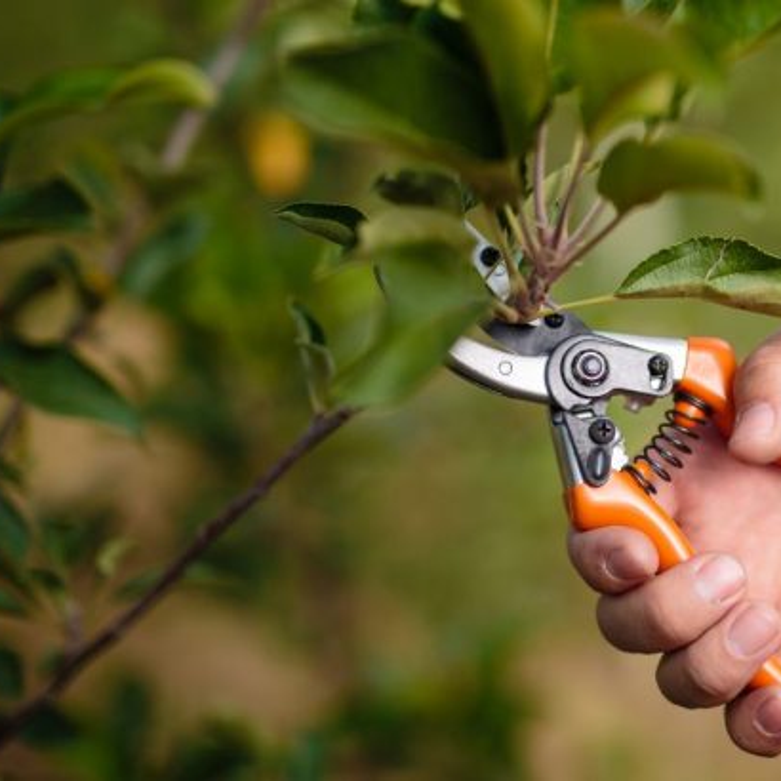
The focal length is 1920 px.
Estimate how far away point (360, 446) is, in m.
0.908
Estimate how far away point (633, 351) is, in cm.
59.6
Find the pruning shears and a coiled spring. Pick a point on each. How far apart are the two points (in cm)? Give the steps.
Pruning shears: pixel (696, 402), depth ≈ 61.5 cm
Coiled spring: pixel (671, 440), depth ≈ 60.7 cm
Offset across the image ≈ 1.5 cm
Depth offset = 61.5 - 60.7 = 0.8 cm
Straight-line distance = sqrt(offset across the image^2 + depth offset^2) = sqrt(1.5^2 + 0.8^2) = 1.7 cm
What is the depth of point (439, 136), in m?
0.469
